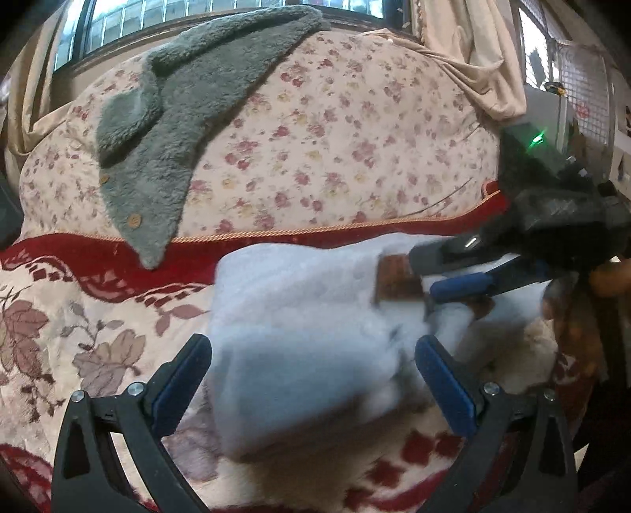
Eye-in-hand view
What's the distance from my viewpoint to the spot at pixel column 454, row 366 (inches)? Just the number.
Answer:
3.1
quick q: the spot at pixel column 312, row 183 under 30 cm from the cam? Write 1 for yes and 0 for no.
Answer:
0
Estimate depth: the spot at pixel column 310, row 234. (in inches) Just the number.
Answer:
17.5
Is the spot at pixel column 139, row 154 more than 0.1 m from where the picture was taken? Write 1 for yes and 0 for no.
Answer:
1
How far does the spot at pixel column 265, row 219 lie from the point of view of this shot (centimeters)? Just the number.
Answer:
42.5
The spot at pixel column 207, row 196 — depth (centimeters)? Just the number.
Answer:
39.6
